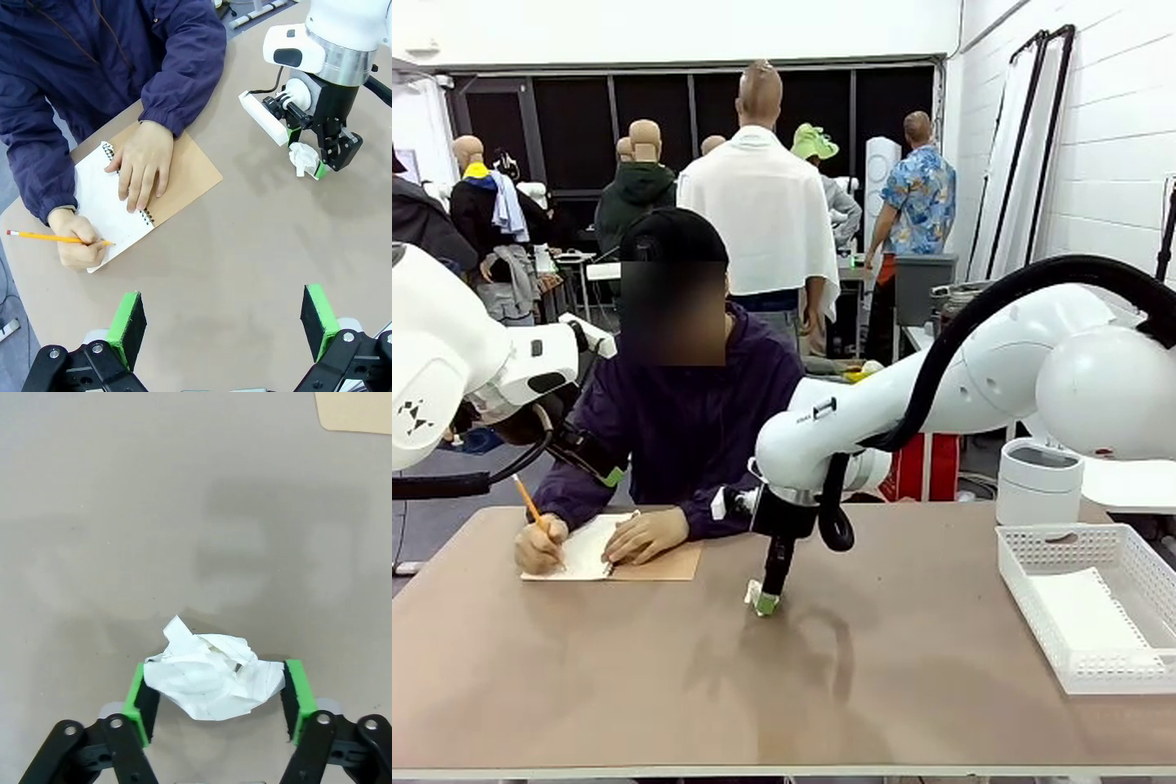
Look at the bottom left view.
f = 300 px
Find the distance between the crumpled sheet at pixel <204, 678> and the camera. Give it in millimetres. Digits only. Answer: 121
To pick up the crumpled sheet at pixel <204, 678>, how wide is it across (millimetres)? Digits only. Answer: 48
